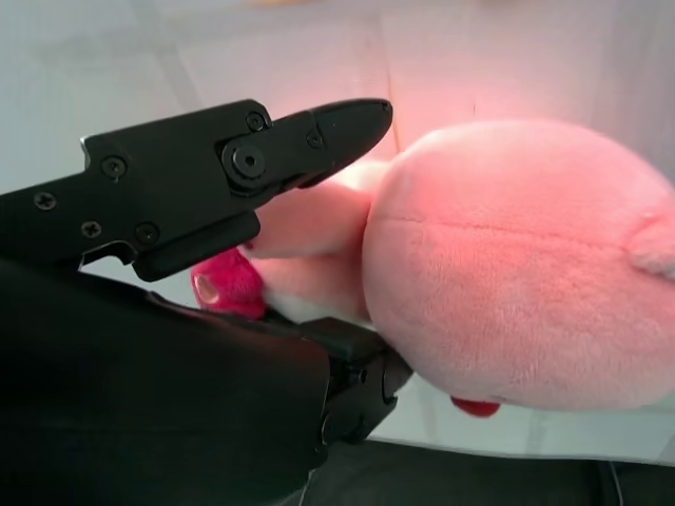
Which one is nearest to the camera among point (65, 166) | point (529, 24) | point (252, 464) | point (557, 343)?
point (252, 464)

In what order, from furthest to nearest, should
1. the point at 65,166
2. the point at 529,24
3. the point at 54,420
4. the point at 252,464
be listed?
1. the point at 65,166
2. the point at 529,24
3. the point at 252,464
4. the point at 54,420

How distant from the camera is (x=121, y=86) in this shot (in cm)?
19.1

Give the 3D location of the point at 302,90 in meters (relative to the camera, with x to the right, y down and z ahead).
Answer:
(-0.016, -0.069, 0.173)

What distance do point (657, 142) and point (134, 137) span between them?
178mm

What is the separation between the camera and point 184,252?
0.078m

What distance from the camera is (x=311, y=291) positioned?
129 mm

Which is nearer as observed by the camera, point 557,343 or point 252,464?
point 252,464

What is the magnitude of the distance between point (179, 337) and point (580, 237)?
8.9cm

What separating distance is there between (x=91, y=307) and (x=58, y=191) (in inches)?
0.83

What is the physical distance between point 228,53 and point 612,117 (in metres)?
0.151

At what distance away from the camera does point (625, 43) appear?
0.136 m

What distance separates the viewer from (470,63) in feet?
0.495

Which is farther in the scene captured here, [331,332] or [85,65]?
[85,65]

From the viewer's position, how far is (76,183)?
0.065m

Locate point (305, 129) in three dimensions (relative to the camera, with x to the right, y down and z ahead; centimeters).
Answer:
(-0.8, -2.8, 9.3)

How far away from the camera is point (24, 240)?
0.061 m

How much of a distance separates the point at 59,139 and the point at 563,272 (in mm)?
250

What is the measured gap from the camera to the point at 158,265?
0.076 meters

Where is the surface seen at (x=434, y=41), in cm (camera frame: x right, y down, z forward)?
(3.4, -7.7, 14.8)

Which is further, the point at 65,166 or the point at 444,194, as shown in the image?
the point at 65,166

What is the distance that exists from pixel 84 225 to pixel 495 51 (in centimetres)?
14.2

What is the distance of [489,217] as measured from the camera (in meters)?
0.102
